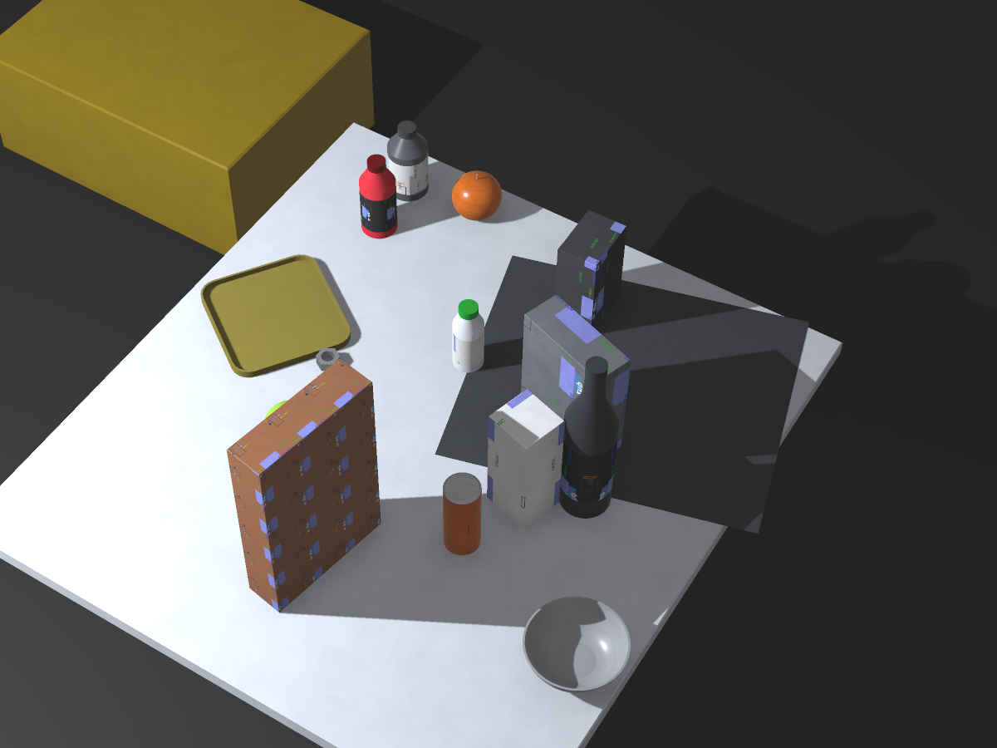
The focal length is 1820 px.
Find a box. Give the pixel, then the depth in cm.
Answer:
[306,484], 235.8 cm

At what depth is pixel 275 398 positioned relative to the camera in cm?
273.5

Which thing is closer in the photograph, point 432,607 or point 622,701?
point 432,607

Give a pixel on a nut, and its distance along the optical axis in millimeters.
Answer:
[325,355], 2779 millimeters

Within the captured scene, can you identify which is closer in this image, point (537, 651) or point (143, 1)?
point (537, 651)

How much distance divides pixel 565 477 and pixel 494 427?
14.4 cm

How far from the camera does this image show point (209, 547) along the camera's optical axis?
8.418 feet

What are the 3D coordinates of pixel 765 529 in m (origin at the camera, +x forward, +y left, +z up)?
(3.339, -0.490, -0.286)

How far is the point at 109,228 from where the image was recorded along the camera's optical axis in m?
3.785

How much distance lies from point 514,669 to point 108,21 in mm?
1936

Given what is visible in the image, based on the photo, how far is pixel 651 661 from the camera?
10.370ft

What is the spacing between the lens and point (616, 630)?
8.048 feet

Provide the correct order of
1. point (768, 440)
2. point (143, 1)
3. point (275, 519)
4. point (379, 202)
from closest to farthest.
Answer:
point (275, 519), point (768, 440), point (379, 202), point (143, 1)

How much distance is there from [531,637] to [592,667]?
9.3cm

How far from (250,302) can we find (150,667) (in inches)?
28.06

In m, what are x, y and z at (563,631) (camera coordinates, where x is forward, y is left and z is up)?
(2.478, -0.089, -0.350)

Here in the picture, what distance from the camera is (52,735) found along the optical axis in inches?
120.19

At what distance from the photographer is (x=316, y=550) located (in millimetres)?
2485

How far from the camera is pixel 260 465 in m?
2.259
